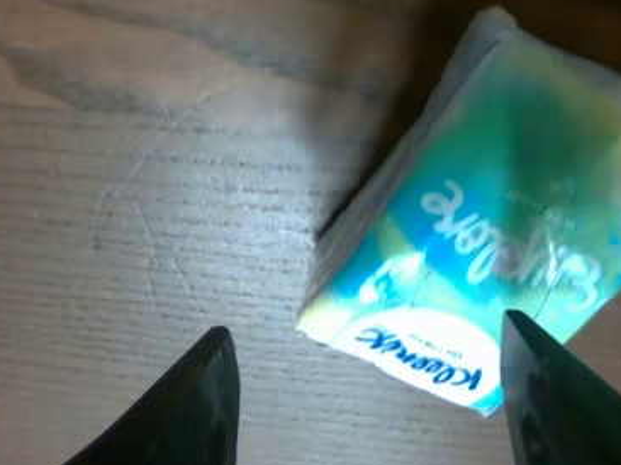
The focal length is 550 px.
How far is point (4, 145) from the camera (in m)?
0.13
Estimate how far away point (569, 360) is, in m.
0.08
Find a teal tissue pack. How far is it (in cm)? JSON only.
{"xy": [535, 192], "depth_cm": 9.8}
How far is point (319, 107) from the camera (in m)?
0.12
